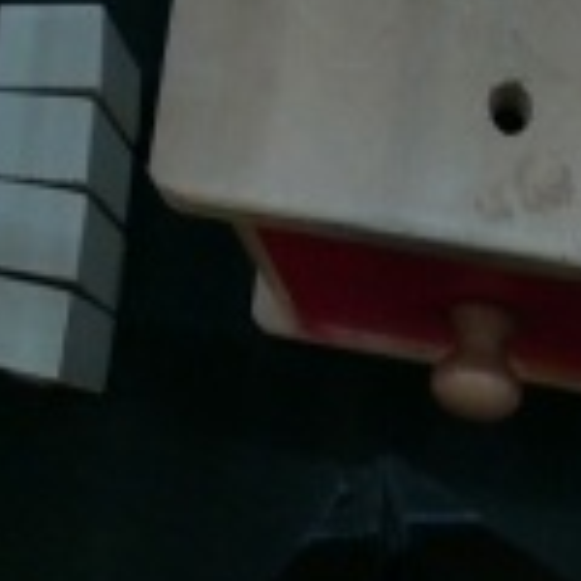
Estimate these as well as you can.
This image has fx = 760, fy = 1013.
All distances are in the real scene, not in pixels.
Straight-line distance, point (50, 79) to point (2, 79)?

0.7 inches

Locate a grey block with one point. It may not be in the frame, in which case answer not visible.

(50, 200)

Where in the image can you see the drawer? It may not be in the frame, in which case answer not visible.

(530, 16)

